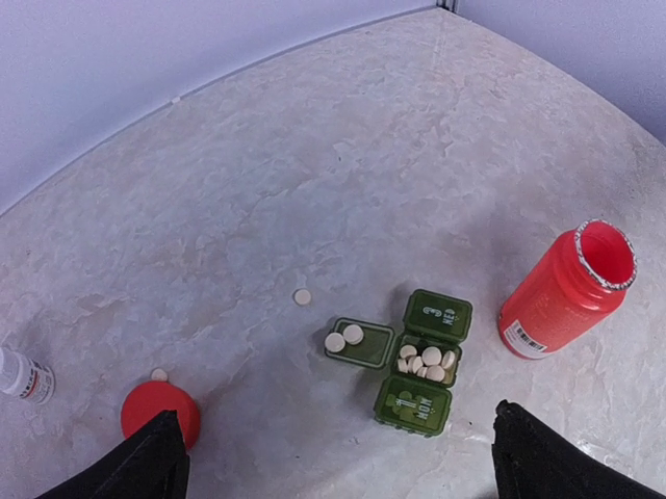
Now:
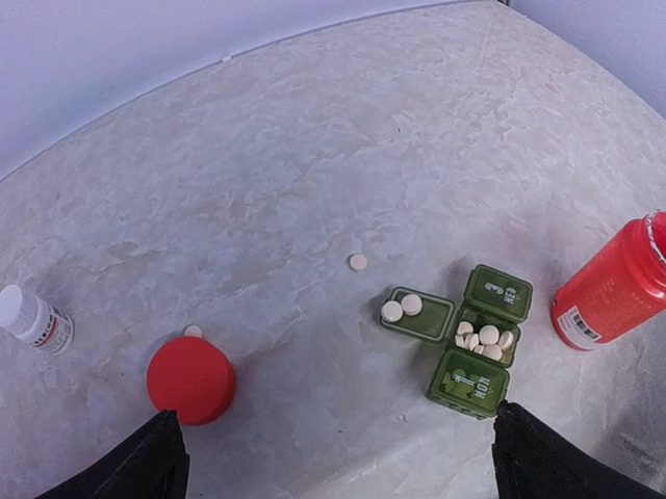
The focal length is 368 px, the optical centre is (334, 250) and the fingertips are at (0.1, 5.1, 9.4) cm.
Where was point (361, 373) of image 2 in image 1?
[312, 402]
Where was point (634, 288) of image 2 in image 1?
[567, 303]
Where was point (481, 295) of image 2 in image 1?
[419, 320]
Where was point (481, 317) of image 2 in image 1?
[422, 340]
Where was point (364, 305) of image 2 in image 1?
[311, 337]
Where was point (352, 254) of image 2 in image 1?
[297, 289]
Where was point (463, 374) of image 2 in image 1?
[408, 396]
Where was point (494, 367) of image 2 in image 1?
[436, 388]
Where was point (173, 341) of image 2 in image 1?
[141, 385]
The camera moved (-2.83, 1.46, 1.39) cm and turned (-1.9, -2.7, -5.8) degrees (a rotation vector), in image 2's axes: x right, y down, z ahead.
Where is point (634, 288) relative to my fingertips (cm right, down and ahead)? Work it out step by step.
Same point in image 1: (567, 303)
Lens distortion: too large to triangulate
Estimated depth ~ 14.3 cm
Right of the camera ~ 15.3 cm
Down from the camera ~ 2.0 cm
Offset = (right, down, depth) - fingertips = (15.3, 2.0, 14.3) - (0.1, 5.1, 9.4) = (15.2, -3.1, 4.9) cm
If I closed now, would that point be between the fingertips? no
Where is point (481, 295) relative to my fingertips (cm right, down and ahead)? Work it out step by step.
Same point in image 1: (419, 320)
Lens distortion: too large to triangulate
Estimated depth ~ 20.4 cm
Right of the camera ~ 8.7 cm
Down from the camera ~ 2.7 cm
Offset = (right, down, depth) - fingertips = (8.7, 2.7, 20.4) - (0.1, 5.1, 9.4) = (8.6, -2.4, 11.0) cm
If I closed now, would that point be between the fingertips? no
